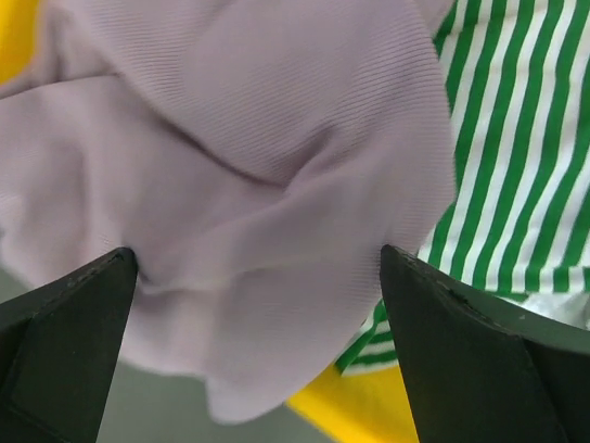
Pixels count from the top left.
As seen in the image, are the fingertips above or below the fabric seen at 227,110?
Below.
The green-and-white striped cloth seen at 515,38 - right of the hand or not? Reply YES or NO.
YES.
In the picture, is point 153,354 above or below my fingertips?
Below.
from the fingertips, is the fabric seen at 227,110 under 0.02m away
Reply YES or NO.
NO.
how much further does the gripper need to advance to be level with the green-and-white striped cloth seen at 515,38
0.062m.
